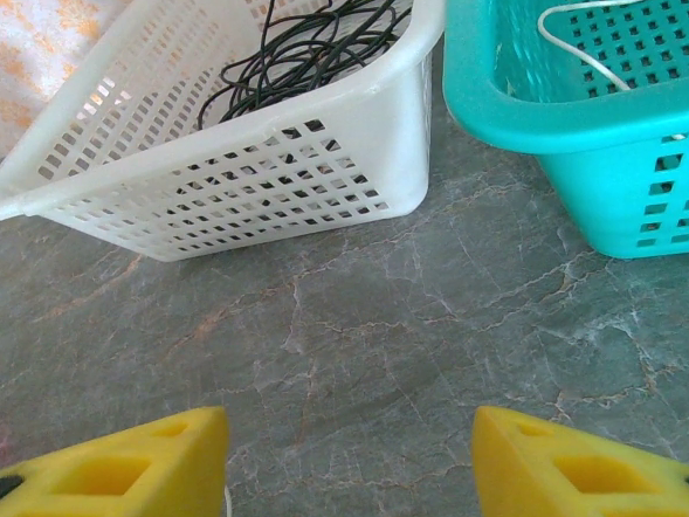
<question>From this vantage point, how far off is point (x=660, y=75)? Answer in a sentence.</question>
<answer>I'd say 225 mm.</answer>
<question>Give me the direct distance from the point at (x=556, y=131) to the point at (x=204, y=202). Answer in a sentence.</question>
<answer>They're about 172 mm apart.</answer>
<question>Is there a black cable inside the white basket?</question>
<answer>Yes, there is.</answer>
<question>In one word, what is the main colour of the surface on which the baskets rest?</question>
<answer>Grey</answer>
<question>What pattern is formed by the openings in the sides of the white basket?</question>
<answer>Rows of small holes</answer>
